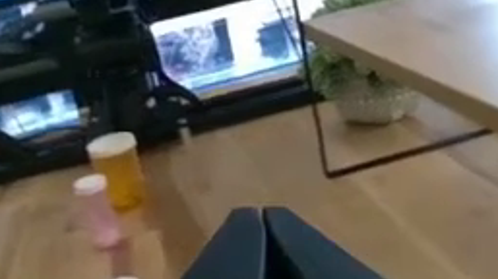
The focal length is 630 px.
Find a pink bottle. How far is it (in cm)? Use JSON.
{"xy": [99, 217], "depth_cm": 53.2}
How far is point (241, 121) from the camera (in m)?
0.776
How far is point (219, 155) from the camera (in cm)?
68.6
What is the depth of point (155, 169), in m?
0.690
